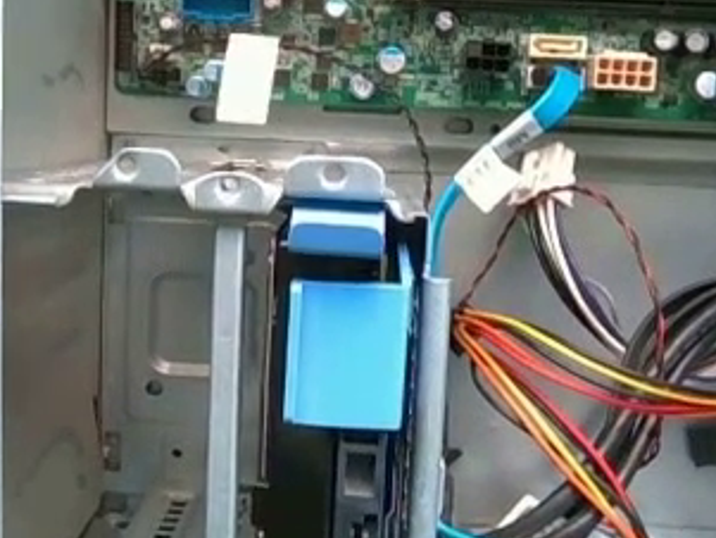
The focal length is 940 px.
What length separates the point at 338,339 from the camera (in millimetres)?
167

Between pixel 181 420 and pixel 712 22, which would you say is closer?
pixel 712 22

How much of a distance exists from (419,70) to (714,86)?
0.294ft

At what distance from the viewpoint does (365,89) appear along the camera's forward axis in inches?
11.64

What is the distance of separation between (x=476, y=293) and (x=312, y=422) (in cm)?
15.8

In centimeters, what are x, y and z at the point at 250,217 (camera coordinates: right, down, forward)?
(-1.9, -0.9, 16.6)

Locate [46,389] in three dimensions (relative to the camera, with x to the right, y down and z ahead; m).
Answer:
(-0.086, 0.033, 0.257)

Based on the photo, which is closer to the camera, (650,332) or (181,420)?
(650,332)

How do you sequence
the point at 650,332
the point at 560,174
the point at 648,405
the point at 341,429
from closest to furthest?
the point at 341,429
the point at 648,405
the point at 650,332
the point at 560,174

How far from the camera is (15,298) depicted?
9.18 inches

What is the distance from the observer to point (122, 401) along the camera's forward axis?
0.327 meters

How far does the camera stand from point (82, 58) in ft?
0.888

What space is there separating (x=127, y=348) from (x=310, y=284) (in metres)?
0.177

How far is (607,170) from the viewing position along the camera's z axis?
0.313 m

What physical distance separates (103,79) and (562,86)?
0.142m

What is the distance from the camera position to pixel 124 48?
294 millimetres

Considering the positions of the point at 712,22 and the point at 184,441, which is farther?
the point at 184,441

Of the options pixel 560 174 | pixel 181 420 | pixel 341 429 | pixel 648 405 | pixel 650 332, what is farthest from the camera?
pixel 181 420

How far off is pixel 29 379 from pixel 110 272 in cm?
8.3

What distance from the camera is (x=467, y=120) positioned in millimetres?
308

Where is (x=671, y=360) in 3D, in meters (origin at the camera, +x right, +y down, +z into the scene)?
(0.087, 0.025, 0.268)

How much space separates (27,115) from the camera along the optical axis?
22.9 cm

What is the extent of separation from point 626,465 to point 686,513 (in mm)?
90
